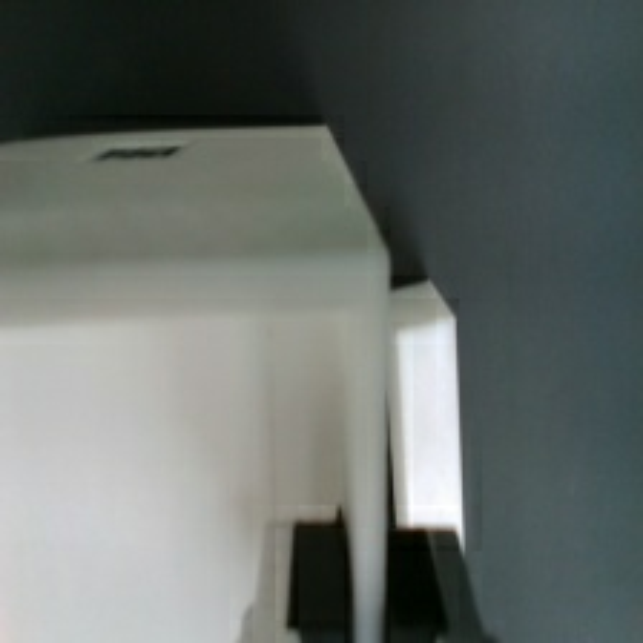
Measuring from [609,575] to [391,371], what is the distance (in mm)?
141

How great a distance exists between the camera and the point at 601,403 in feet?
0.657

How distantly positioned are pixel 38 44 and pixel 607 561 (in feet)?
0.880

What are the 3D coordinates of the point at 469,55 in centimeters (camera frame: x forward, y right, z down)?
(17.2, 5.4, -5.5)

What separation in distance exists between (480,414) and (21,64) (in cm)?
19.4

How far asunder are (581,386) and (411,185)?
0.092 meters

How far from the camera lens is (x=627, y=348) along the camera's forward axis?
197mm

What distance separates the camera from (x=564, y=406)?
0.199m

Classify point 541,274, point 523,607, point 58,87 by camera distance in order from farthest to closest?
point 523,607, point 541,274, point 58,87

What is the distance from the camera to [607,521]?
210mm

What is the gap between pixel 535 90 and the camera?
0.176 metres

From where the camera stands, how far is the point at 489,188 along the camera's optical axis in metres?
0.181

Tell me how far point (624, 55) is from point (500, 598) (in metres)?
0.140

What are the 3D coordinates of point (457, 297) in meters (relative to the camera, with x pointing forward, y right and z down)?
(0.187, 0.054, -0.004)

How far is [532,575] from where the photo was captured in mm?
212

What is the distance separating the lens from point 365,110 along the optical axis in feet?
0.566

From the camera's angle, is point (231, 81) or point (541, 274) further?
point (541, 274)

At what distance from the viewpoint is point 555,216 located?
0.607ft

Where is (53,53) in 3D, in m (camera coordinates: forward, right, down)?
(0.162, -0.097, -0.053)

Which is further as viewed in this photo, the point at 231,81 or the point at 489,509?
the point at 489,509

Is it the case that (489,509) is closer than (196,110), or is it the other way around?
(196,110)

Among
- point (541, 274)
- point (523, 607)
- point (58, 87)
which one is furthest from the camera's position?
point (523, 607)

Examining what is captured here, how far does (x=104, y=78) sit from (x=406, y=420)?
129 millimetres
